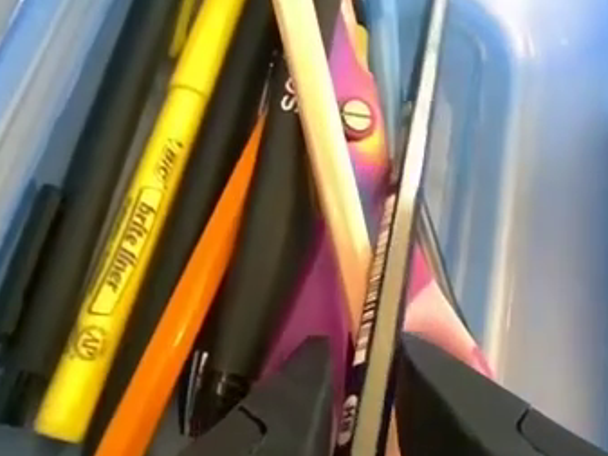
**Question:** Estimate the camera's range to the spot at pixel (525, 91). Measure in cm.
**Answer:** 21.3 centimetres

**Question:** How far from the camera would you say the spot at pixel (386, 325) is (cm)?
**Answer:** 9.5 centimetres

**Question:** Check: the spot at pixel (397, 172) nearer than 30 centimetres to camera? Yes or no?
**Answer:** yes

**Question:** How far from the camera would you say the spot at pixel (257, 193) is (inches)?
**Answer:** 4.4 inches

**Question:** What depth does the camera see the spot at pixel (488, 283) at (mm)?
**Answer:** 179 millimetres

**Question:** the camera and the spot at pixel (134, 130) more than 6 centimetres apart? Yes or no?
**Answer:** yes

